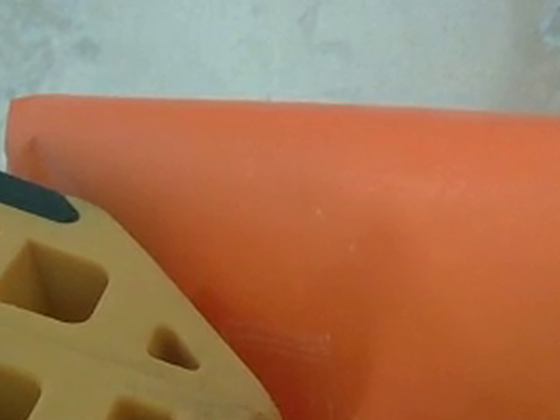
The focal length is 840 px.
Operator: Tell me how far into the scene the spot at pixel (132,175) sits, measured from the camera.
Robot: About 11.4 cm.
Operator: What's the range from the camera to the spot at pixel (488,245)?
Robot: About 7.6 cm.
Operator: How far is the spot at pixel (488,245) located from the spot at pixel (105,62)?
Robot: About 33.5 cm.
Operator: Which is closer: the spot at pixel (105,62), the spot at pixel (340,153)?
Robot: The spot at pixel (340,153).
